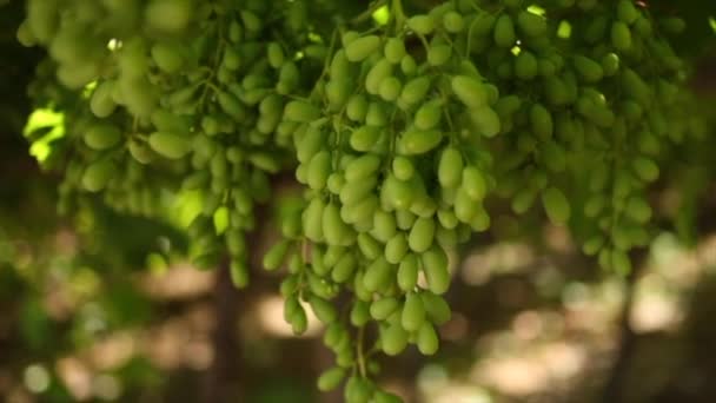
### The unripe green grape near x=436, y=270: how long? Round it.
Around 0.02 m.

### Please give distance of the unripe green grape near x=436, y=270 from the grape stem near x=360, y=351. Round it.
Around 0.10 m.

